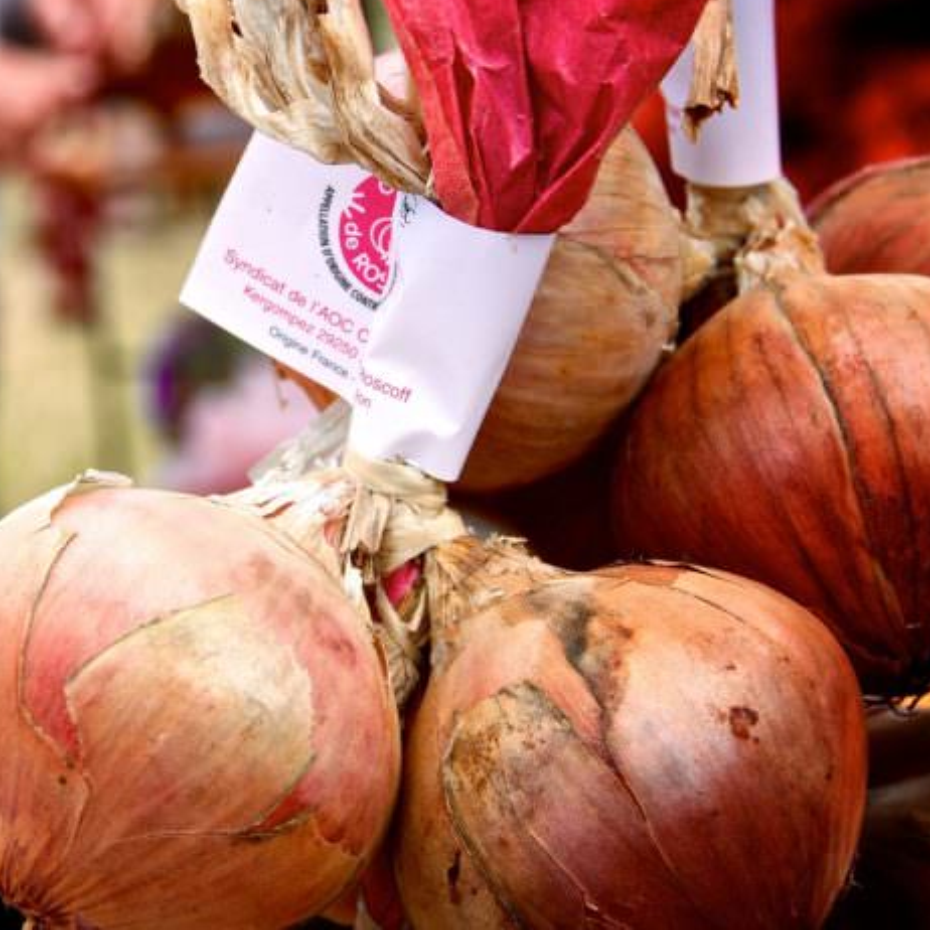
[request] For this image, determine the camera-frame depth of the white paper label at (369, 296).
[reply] 33.8 centimetres
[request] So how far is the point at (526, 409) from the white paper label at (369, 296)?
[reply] 3.0 centimetres
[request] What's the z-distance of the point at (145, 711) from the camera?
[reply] 29.5 centimetres
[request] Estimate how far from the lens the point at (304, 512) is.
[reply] 33.0 centimetres
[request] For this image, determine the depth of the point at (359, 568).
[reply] 33.0 centimetres
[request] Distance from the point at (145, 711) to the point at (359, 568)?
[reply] 5.0 centimetres
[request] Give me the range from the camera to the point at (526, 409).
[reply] 33.8 centimetres
